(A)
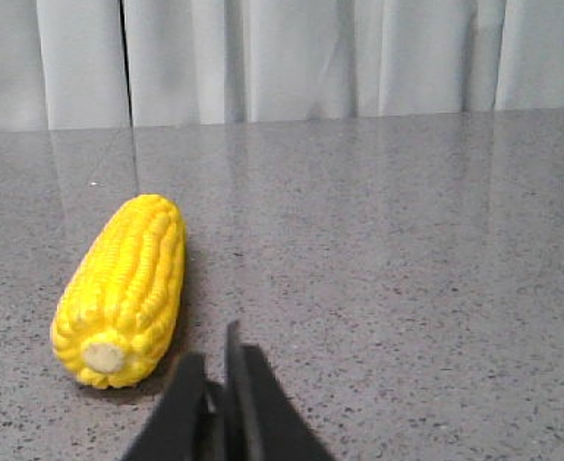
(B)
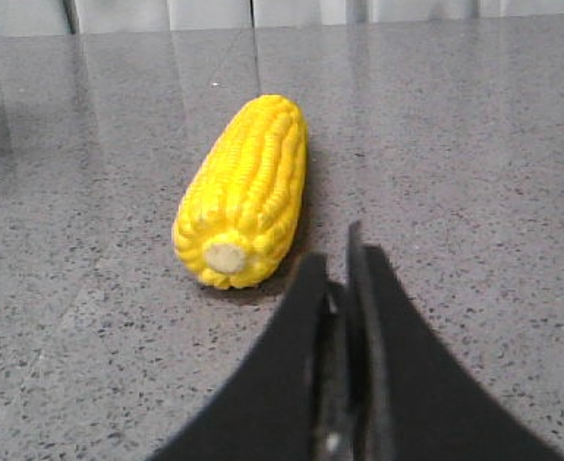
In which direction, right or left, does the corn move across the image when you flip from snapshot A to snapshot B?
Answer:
right
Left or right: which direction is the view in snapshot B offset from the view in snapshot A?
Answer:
left
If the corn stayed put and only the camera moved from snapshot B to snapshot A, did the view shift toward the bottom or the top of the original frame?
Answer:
the top
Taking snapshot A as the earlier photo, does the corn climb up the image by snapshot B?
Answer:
yes
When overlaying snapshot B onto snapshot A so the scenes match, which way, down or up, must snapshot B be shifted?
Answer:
down
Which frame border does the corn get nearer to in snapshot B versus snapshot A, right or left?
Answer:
right
